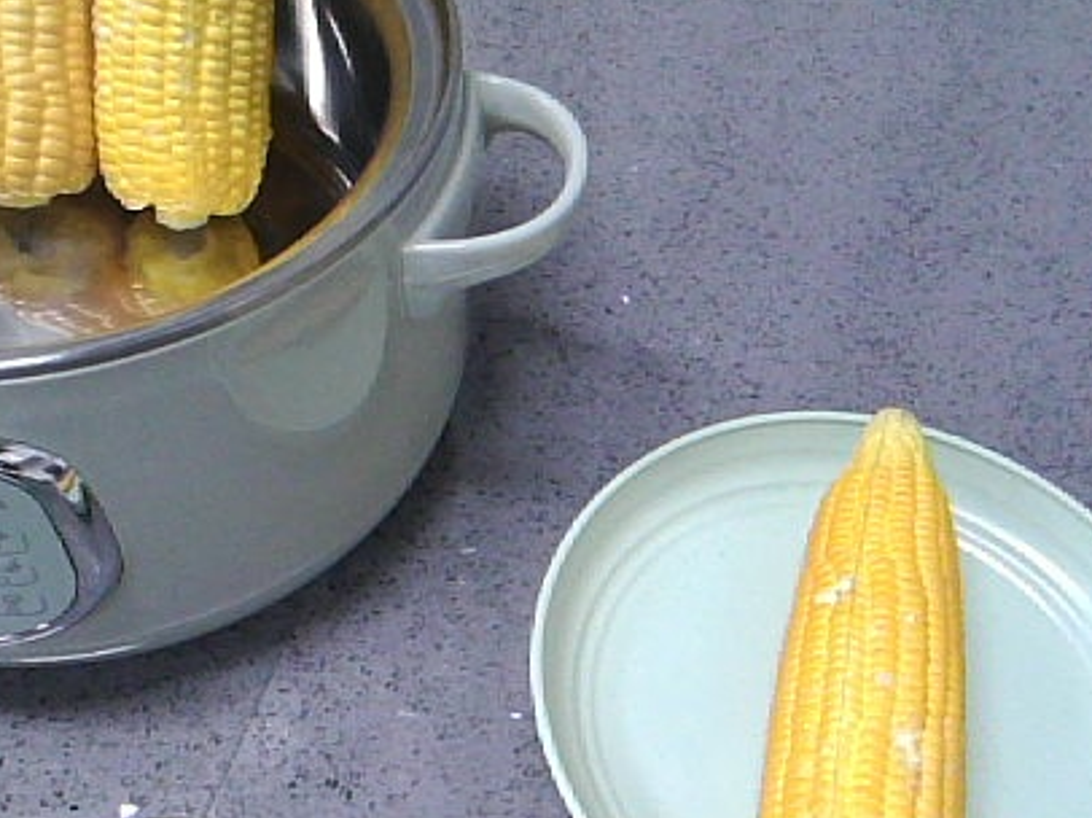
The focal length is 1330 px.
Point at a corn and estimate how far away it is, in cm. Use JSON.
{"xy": [867, 725], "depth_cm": 34.4}
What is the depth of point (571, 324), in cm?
48.7
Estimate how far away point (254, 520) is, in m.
0.344
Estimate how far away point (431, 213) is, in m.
0.331
